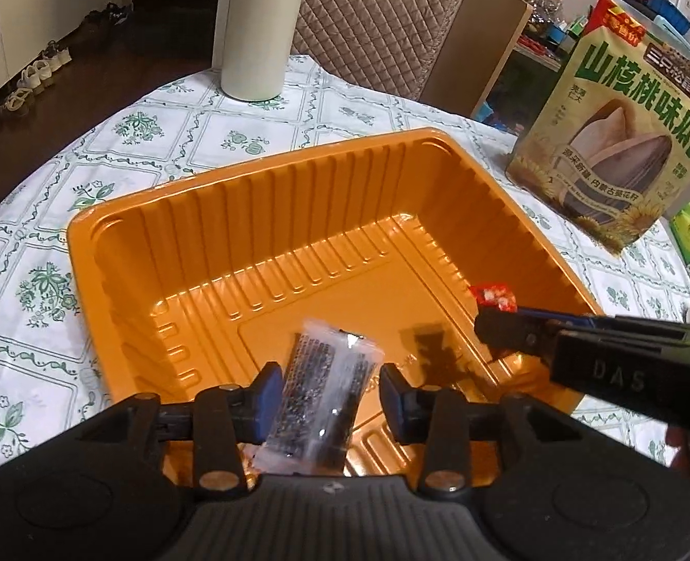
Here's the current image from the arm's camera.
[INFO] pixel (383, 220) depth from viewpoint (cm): 30
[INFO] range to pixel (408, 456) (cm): 20
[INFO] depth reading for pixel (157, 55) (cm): 167
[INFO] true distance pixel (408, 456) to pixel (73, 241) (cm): 21
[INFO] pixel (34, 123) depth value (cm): 120
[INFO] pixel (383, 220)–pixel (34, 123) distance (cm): 182
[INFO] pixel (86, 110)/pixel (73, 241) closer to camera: pixel (73, 241)
